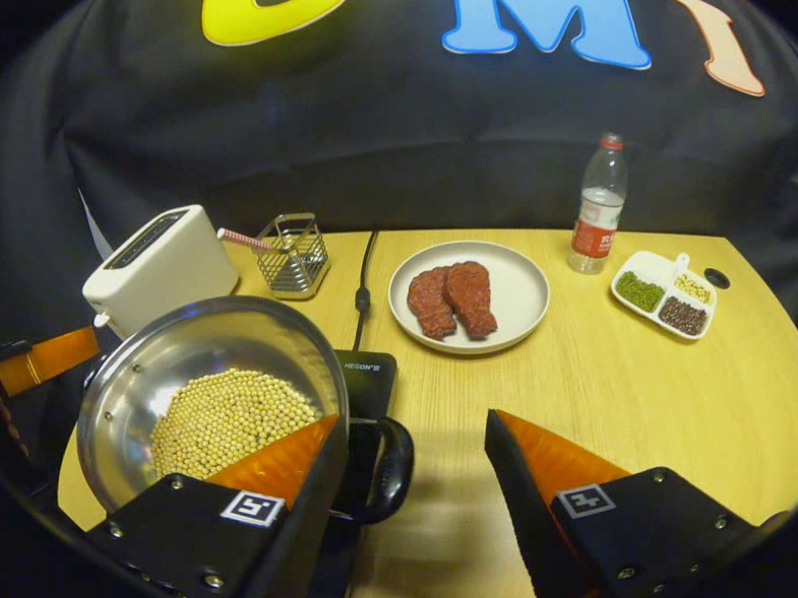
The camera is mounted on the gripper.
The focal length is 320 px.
Looking from the plate at (520, 287) in the image, is the bottle up or down?
up
Is the plate at (520, 287) under 11 cm across?
no
